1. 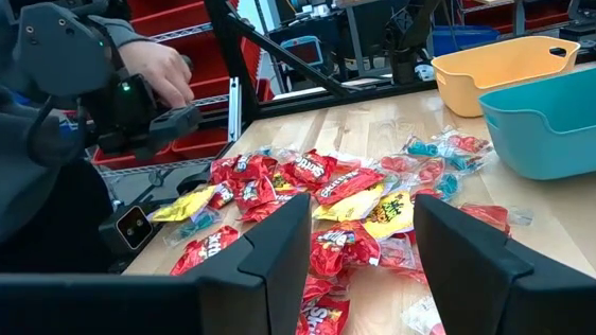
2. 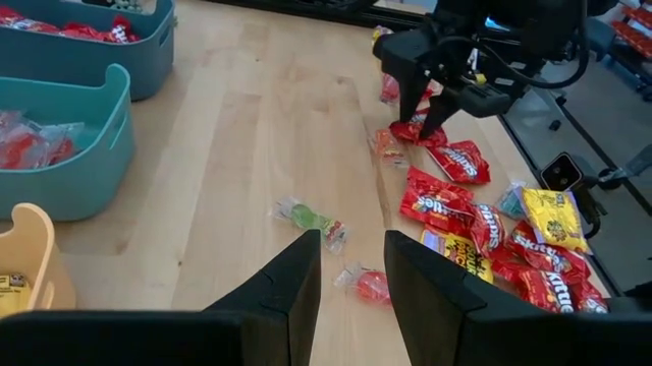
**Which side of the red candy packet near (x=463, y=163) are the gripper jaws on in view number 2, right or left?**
Left.

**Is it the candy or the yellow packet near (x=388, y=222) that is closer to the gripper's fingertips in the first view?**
The candy.

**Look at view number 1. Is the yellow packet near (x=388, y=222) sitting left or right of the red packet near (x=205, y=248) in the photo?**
Right.

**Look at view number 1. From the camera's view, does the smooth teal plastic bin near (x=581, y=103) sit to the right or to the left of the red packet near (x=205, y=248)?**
Right.

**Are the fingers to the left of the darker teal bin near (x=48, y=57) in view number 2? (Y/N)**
N.

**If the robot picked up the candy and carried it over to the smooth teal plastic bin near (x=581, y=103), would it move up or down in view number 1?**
Up.

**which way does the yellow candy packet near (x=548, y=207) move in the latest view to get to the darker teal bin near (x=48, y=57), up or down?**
Up.

